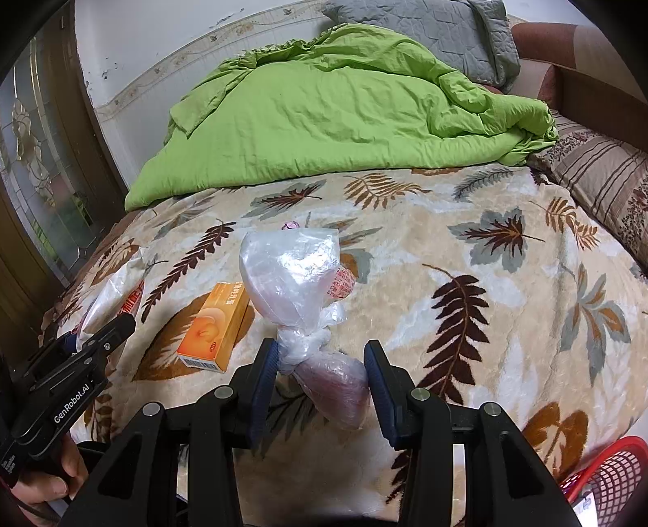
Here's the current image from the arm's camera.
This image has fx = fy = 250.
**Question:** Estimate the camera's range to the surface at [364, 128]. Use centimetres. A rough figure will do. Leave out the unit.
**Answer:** 52

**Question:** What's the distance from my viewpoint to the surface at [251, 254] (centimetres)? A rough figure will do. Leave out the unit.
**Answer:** 11

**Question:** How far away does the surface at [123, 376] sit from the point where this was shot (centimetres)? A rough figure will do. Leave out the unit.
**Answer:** 20

